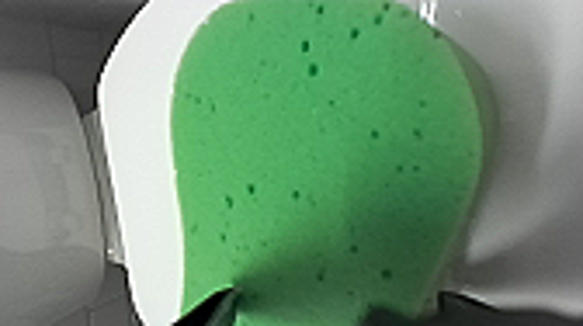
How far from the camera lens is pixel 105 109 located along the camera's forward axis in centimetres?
32.5

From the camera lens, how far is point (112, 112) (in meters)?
0.321

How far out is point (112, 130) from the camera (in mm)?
325

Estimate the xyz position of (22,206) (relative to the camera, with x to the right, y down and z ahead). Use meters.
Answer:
(-0.266, 0.042, 0.307)

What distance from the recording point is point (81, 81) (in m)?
0.555

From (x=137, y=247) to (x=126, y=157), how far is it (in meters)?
0.099

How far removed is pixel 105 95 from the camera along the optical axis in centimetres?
32.3

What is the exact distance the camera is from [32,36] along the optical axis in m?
0.491

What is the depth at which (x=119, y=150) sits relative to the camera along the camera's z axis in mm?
323

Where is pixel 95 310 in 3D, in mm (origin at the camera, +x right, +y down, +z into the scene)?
(-376, 290, 603)

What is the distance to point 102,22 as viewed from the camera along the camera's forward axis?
534 mm

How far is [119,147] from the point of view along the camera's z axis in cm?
32.2

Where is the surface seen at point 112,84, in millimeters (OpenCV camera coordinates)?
(-178, -84, 315)
